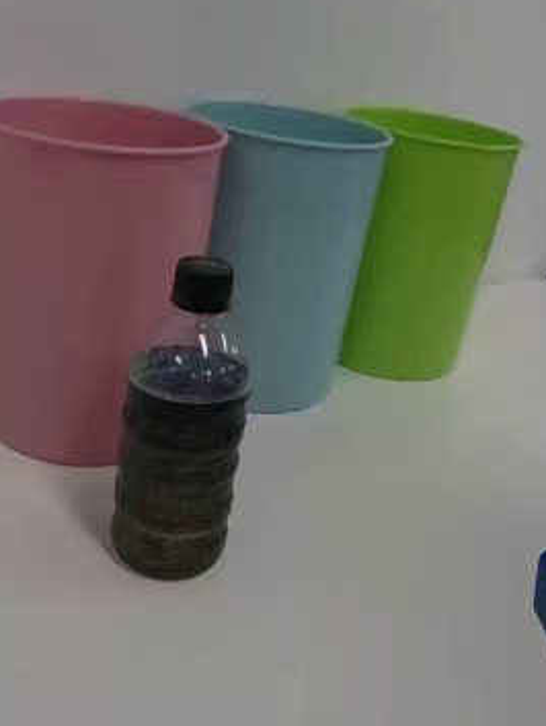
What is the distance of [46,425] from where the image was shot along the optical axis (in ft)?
1.76

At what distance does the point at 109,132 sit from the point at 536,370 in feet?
1.57

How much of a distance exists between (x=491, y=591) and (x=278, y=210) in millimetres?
293

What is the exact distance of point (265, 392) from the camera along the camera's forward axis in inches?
25.58

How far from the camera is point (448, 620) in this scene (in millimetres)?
461

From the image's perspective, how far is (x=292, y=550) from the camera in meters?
0.50

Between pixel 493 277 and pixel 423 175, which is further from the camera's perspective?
pixel 493 277

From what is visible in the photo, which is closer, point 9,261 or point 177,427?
point 177,427

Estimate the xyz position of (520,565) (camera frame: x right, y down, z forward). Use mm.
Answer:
(157, 128, 518)

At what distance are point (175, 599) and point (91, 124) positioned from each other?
35.0 centimetres

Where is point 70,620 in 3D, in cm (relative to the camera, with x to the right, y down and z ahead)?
(-10.7, 13.6, 42.3)

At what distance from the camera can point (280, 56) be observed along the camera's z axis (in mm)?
693

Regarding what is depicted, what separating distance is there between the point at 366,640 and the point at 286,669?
0.05m

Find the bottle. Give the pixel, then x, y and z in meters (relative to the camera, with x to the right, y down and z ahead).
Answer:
(181,435), at (-0.048, 0.038, 0.419)

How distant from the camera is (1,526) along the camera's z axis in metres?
0.49

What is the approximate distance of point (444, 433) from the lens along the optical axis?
2.198 feet

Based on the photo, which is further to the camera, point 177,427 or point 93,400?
point 93,400

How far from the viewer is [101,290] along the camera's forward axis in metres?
0.50
